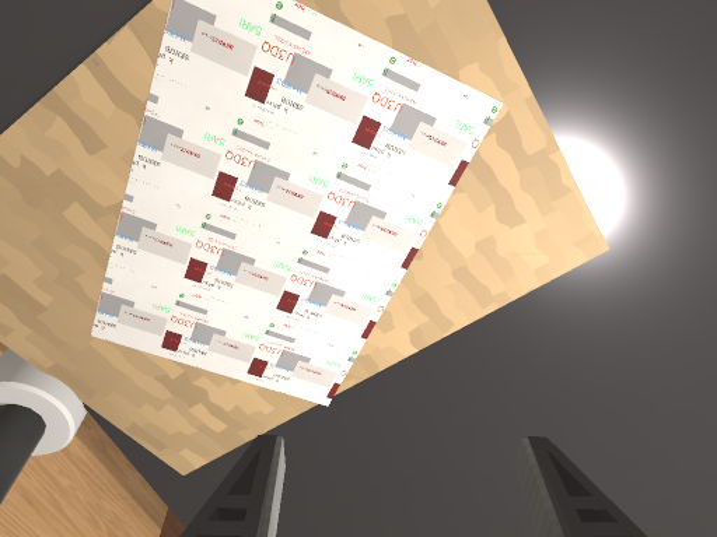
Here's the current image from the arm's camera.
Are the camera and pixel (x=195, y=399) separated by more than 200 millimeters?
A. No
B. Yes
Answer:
B
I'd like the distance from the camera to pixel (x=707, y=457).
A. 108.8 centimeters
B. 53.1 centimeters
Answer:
B
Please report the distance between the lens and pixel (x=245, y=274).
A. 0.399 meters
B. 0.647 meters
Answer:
A
